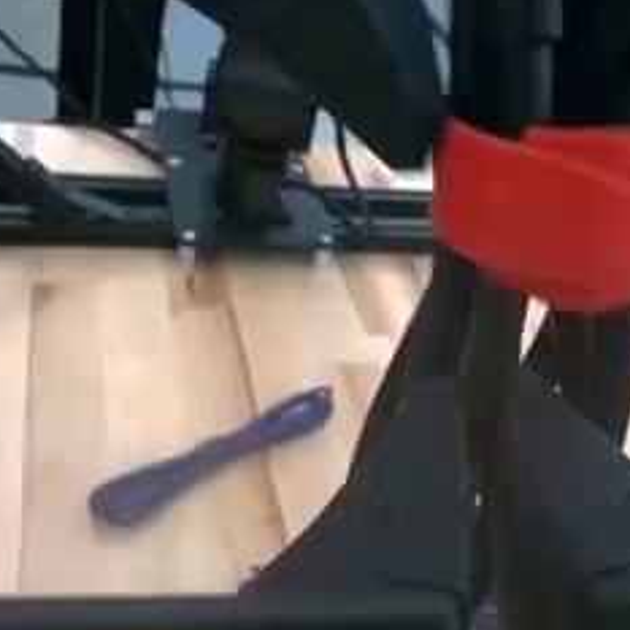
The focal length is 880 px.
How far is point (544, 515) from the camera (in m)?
0.072
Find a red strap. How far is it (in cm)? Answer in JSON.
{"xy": [561, 201], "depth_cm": 10.0}
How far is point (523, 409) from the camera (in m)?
0.093
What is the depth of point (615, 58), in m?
0.102
